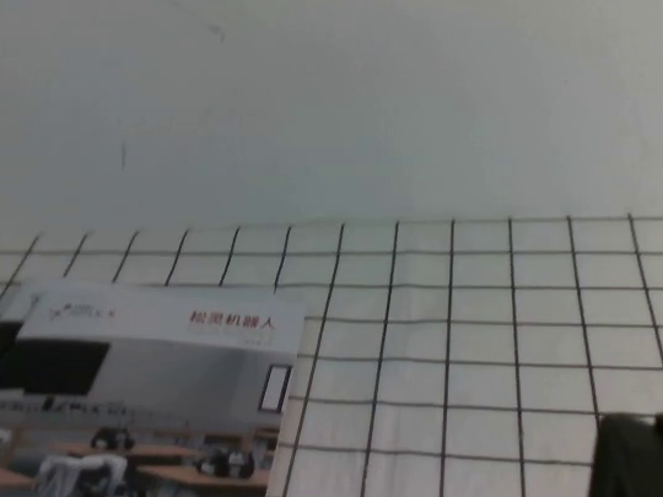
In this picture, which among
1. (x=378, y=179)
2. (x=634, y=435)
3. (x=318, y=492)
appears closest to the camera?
(x=634, y=435)

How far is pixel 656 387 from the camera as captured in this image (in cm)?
49.3

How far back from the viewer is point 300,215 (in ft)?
2.139

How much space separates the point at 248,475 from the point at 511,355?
20.2cm

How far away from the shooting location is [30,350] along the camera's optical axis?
57.3 cm

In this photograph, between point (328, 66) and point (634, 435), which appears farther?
point (328, 66)

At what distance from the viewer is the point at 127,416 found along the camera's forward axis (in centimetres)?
51.2

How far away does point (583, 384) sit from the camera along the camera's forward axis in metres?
0.502

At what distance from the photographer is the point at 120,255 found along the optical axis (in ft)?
2.174

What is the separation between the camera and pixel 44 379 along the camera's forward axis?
549 millimetres

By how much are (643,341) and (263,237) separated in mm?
323

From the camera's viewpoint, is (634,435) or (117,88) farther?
(117,88)

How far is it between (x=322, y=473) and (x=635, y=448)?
0.390 metres

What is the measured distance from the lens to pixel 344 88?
0.558m

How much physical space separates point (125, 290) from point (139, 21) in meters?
0.213

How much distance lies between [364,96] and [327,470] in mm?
272

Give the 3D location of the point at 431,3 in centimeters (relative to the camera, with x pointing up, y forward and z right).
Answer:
(16.3, 50.2, 6.7)

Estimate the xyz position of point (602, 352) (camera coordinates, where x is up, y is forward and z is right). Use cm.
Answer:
(-7.4, 52.2, 19.1)

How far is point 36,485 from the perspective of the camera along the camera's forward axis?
48.1 cm

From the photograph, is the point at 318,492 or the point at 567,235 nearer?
the point at 318,492

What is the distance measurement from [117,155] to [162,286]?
115mm

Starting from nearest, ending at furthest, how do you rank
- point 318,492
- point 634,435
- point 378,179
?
point 634,435
point 318,492
point 378,179

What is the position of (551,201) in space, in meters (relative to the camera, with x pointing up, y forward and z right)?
(0.039, 0.615, 0.183)
